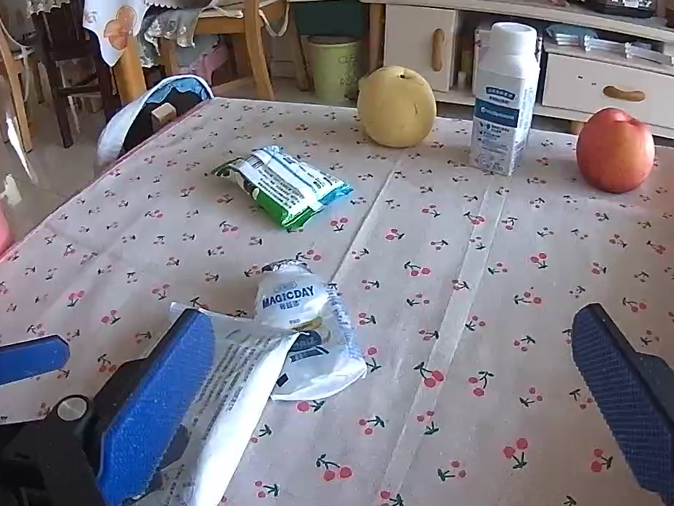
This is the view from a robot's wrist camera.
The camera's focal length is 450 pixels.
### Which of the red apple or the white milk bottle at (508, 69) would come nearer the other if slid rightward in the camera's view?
The white milk bottle

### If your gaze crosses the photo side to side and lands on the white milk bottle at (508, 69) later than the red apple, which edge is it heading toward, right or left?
Left

